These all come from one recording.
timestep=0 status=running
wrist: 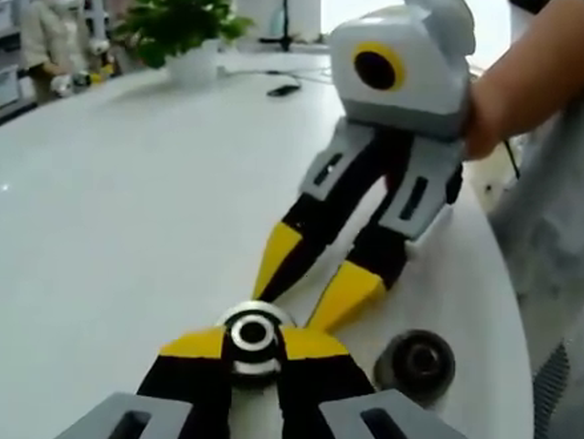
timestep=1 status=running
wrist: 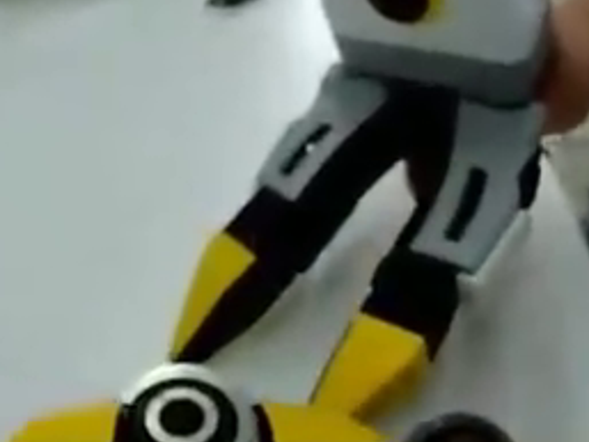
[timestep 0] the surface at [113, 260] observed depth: 17.3 centimeters
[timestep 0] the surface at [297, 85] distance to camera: 61.3 centimeters
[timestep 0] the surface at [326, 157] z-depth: 17.4 centimeters
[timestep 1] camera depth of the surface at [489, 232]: 13.5 centimeters
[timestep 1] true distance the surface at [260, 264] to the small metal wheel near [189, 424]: 5.8 centimeters
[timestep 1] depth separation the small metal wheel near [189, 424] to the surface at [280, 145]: 6.0 centimeters
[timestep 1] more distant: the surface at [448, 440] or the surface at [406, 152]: the surface at [406, 152]
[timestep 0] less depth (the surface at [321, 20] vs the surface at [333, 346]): the surface at [333, 346]
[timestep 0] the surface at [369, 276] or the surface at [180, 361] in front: the surface at [180, 361]
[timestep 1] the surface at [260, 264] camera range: 16.1 centimeters
